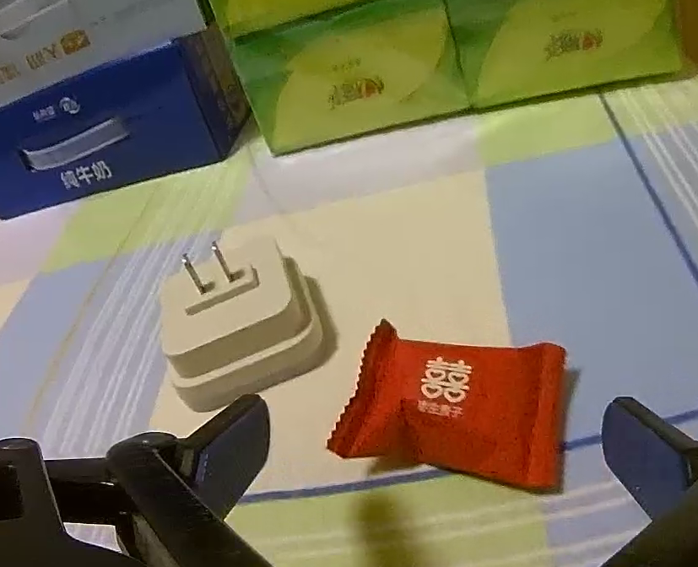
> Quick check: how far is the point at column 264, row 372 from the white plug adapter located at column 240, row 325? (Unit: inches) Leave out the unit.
0.8
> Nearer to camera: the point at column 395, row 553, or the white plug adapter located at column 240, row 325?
point at column 395, row 553
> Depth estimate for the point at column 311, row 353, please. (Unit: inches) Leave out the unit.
9.5
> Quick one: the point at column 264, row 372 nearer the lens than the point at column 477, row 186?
yes
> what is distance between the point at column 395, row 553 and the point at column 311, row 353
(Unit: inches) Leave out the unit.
3.5
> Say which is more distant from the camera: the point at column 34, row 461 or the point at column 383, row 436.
point at column 383, row 436
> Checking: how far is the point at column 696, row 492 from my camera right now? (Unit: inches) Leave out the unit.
2.8
